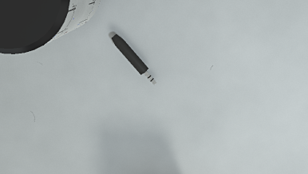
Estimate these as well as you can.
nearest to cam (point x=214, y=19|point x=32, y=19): point x=32, y=19
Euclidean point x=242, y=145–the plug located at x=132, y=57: 13 centimetres
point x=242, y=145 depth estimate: 40 centimetres
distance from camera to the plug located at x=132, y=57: 37 centimetres
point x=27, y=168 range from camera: 42 centimetres
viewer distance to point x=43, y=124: 40 centimetres
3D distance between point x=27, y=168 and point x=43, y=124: 4 centimetres
